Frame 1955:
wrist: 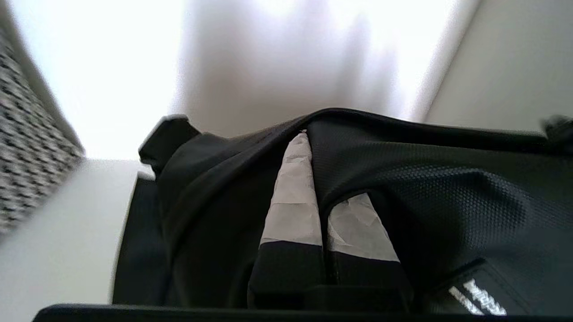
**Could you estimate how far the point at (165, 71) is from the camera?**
0.332 meters

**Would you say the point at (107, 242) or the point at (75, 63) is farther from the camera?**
the point at (107, 242)

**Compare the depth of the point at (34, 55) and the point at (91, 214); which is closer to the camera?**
the point at (34, 55)

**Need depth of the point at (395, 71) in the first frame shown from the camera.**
0.382 meters

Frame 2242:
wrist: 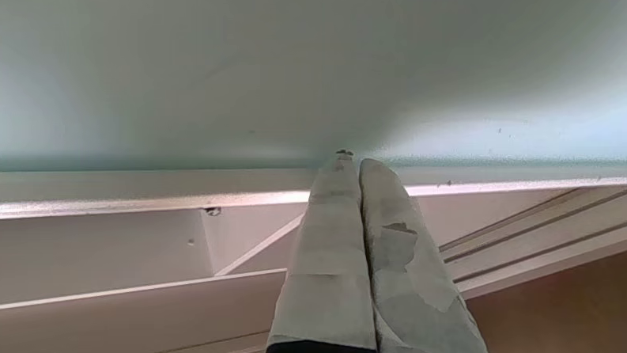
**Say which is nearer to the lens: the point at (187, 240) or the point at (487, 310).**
the point at (187, 240)

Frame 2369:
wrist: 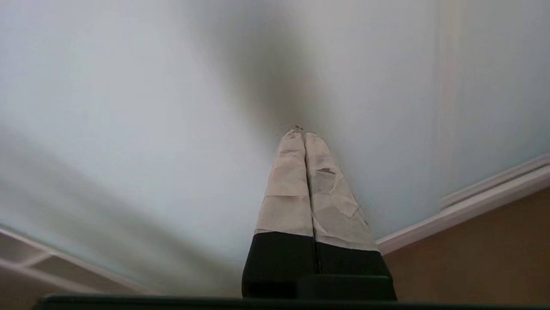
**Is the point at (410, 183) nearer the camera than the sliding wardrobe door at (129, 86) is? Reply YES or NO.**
NO

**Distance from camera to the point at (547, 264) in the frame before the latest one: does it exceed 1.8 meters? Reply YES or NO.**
NO

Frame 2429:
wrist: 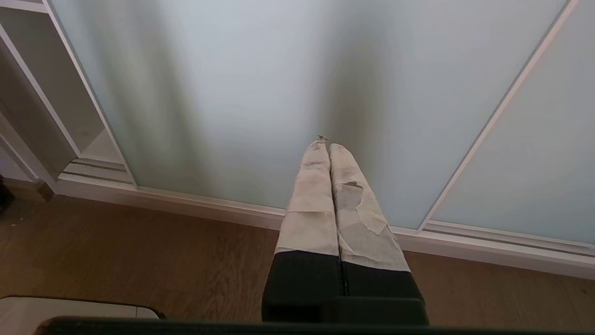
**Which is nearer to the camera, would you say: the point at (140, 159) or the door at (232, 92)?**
the door at (232, 92)

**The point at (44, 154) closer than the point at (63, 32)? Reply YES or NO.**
NO

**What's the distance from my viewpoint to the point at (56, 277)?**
0.746 meters

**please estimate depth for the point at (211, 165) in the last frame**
0.743 meters

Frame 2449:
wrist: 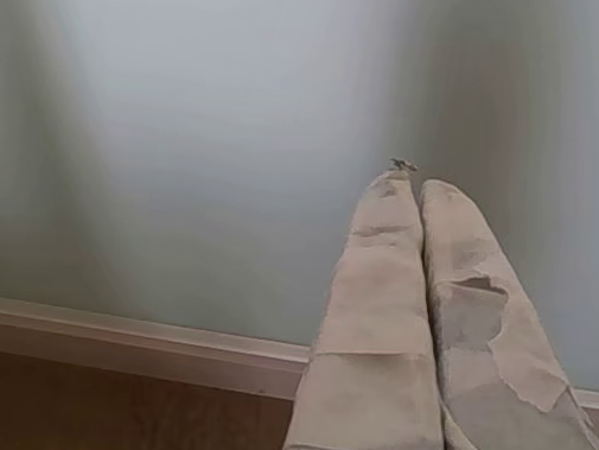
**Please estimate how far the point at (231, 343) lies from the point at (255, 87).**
0.349 meters

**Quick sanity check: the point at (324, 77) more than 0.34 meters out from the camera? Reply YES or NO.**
YES

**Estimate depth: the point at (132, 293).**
0.822 meters

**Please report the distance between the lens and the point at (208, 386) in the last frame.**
0.897 meters

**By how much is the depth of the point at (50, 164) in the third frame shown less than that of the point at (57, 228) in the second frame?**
0.198 meters

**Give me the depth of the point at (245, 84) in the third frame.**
0.395 meters

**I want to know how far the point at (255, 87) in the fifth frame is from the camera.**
0.598 meters

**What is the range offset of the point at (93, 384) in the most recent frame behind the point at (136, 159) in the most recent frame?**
0.216 meters

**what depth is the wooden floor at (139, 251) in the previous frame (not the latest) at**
0.811 meters

